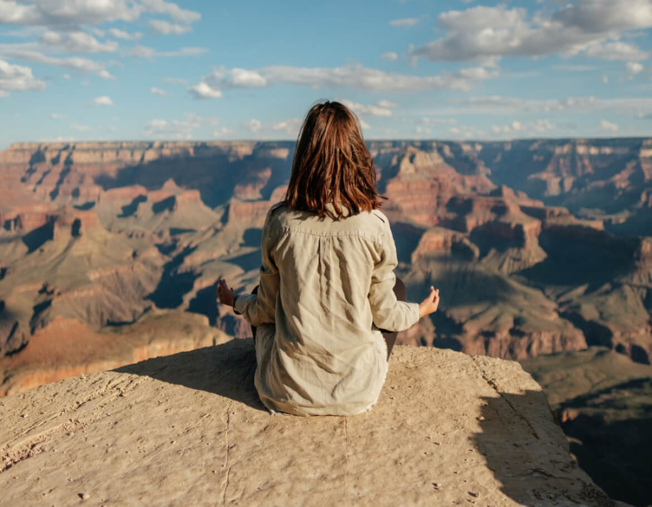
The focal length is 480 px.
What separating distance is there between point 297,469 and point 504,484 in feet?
5.33

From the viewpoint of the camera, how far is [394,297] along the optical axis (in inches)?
159

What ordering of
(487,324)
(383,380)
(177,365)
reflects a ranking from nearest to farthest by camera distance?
(383,380) → (177,365) → (487,324)

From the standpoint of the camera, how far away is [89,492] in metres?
3.56

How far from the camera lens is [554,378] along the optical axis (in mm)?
45781

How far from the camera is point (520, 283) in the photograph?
260 feet

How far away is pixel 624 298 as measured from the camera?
225 feet

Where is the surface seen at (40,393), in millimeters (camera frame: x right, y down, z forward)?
(-3666, 1802, 6164)

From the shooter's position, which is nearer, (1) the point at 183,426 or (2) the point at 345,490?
(2) the point at 345,490

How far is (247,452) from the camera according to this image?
13.0 ft

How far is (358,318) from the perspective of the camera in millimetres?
3865

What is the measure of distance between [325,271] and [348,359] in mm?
799

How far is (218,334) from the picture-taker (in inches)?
1670

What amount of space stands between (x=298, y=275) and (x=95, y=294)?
279 feet

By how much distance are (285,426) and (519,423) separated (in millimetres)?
2600

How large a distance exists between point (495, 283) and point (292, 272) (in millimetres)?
76441

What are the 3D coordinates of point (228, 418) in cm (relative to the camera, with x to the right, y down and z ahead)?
(-92, 156, 452)

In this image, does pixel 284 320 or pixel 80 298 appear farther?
pixel 80 298

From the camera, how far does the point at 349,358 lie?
3990 mm

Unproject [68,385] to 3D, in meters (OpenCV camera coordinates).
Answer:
(-3.38, 1.73, 6.28)

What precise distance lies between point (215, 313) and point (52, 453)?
76272 mm

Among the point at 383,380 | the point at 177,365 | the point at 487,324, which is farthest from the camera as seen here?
the point at 487,324

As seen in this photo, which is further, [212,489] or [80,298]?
[80,298]
